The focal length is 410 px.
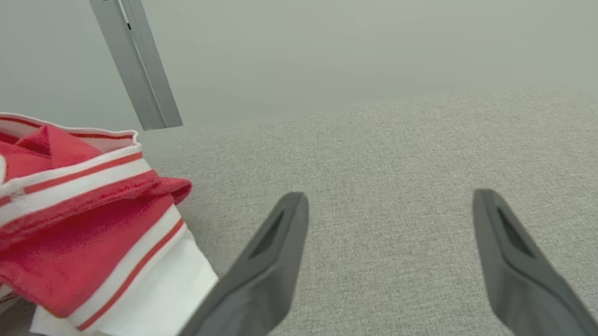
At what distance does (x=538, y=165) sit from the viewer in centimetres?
31.2

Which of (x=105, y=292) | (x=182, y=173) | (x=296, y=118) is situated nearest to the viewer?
(x=105, y=292)

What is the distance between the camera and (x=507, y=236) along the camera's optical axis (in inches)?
3.40

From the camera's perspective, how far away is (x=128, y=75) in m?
0.775

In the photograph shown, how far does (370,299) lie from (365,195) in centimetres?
9.5

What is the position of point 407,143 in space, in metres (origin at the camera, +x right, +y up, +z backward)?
(0.098, 0.022, -0.368)

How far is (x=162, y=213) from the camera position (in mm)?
245

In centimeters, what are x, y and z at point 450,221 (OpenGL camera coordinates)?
(10.3, -3.7, -27.0)

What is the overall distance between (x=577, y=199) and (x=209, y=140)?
0.338 metres

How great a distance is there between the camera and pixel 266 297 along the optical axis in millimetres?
82

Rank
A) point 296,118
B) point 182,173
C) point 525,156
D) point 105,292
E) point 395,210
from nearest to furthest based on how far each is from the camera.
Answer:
point 105,292, point 395,210, point 525,156, point 182,173, point 296,118

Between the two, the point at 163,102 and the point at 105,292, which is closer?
the point at 105,292

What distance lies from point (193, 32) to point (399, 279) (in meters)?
0.620

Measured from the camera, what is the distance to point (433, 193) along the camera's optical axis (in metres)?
0.297

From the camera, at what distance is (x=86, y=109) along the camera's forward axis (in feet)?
2.646

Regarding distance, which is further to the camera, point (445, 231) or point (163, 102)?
point (163, 102)

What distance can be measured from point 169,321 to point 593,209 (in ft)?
0.910

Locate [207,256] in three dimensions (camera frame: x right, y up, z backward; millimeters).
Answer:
(-57, -57, -279)

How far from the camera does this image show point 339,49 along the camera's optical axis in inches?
29.18

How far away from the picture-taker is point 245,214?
1.017 feet

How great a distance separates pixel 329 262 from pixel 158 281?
0.309ft

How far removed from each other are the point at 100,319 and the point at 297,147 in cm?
21.9

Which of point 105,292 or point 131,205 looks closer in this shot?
point 105,292
